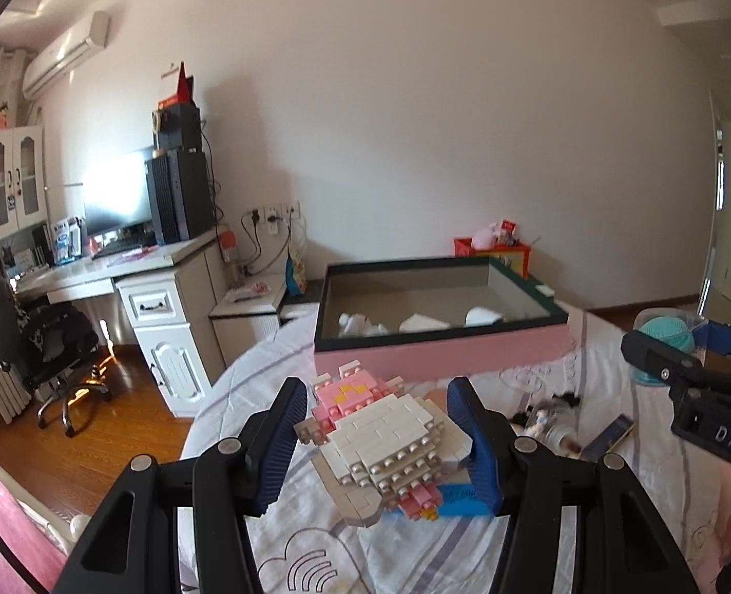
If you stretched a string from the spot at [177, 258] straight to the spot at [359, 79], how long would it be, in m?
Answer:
Around 1.093 metres, point to point.
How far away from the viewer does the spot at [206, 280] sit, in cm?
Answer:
The spot at [206, 280] sits about 117.0 centimetres away.
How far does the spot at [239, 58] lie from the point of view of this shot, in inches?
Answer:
Somewhere near 43.8 inches.
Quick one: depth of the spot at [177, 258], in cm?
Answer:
It's roughly 95.4 centimetres from the lens.
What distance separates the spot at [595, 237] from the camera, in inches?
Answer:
That's 60.6 inches.
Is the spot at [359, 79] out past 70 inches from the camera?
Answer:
No.
